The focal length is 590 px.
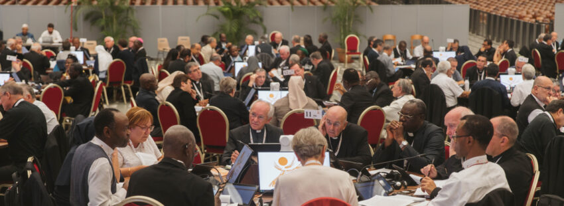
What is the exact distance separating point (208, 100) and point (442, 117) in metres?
2.95

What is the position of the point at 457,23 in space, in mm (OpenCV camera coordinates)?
(5373, -2428, 18016)

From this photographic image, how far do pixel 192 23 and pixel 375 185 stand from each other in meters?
14.8

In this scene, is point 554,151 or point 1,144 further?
point 1,144

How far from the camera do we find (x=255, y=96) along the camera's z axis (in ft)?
23.8

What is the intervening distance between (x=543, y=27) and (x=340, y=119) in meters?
14.3

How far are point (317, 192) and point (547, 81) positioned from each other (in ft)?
13.6

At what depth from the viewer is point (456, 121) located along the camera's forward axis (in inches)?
168

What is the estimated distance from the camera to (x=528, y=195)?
3.43m

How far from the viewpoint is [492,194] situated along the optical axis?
2834 millimetres

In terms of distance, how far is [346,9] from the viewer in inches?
688

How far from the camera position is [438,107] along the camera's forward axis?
7391 millimetres

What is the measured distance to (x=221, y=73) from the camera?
922 cm

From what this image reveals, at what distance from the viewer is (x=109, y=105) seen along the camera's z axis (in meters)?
10.8

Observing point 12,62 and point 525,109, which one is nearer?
point 525,109

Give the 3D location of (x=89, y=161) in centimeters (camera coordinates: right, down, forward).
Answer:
(-106, 32, 323)

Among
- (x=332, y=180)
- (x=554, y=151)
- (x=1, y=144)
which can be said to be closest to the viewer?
(x=332, y=180)

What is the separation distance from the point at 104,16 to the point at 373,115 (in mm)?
12835

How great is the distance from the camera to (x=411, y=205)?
3.35 m

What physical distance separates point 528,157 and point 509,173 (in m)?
0.39

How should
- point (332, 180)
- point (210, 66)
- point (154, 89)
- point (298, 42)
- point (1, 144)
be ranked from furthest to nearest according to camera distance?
point (298, 42) > point (210, 66) > point (154, 89) > point (1, 144) > point (332, 180)

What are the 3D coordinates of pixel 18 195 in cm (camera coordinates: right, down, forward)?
(-150, 53, 335)
